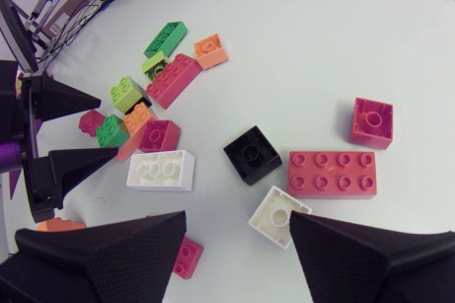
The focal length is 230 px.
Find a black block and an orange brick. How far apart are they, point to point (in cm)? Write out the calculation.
Black block: pixel (253, 155), depth ≈ 17.1 cm
Orange brick: pixel (211, 55), depth ≈ 22.1 cm
Offset in the image plane ≈ 11.5 cm
Depth offset = 22.1 − 17.1 = 5.0 cm
Total distance = √(offset in the image plane² + depth offset²) = √(11.5² + 5.0²) = 12.5 cm
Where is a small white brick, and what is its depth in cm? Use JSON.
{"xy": [161, 170], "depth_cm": 18.7}
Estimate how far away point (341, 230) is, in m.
0.075
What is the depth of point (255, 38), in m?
0.235
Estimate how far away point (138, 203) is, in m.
0.209
